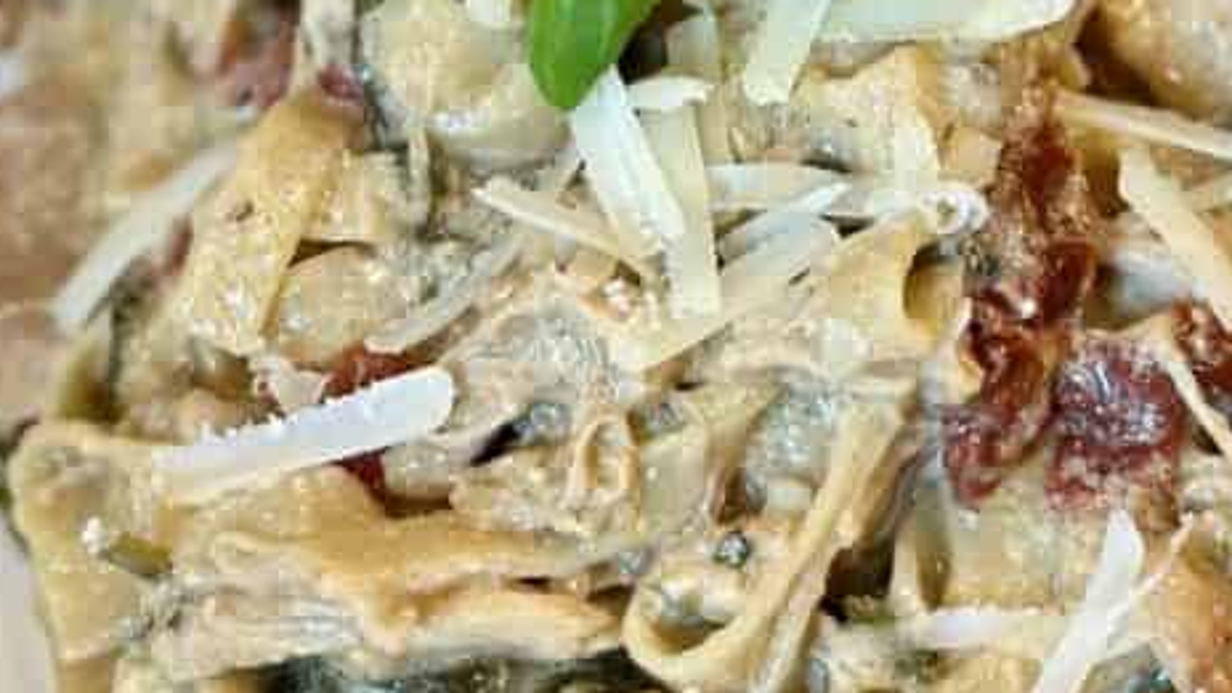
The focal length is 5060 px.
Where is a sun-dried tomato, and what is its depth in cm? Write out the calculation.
Pixel: (1020, 306)
Edges: (978, 500), (1055, 118)
Apparent size = sqrt((1055 - 978)^2 + (500 - 118)^2) = 390 px
True size: about 3.5 cm
Depth = focal length * true size / apparent size = 5060 * 3.5 / 390 = 45.4 cm
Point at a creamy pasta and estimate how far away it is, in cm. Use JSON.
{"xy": [773, 373], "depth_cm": 45.2}
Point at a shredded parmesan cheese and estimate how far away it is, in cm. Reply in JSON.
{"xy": [1198, 139], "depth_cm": 46.4}
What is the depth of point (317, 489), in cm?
45.4
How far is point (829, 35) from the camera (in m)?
0.46
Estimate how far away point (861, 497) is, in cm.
44.9
